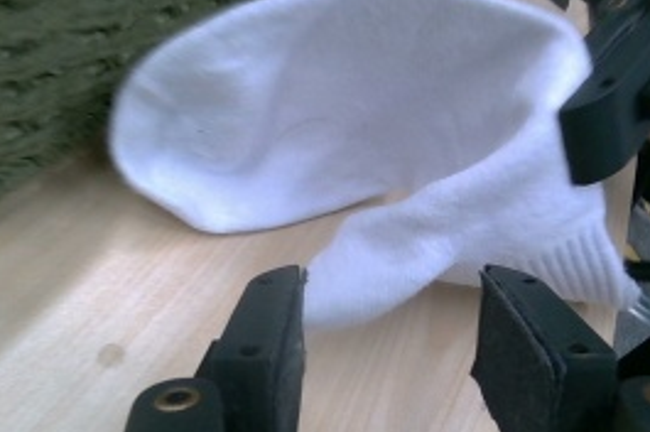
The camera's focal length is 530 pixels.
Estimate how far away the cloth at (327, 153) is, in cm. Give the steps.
Actual span ≈ 11.5 cm
Opposite edges: (117, 169), (560, 137)
Span in the image = √((560 − 117)² + (169 − 137)²) = 444 px
Distance from the camera = focal length × actual span ÷ span in the image = 530 × 11.5 ÷ 444 = 13.7 cm
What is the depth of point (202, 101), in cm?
14.1
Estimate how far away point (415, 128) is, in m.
0.163
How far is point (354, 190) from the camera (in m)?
0.181
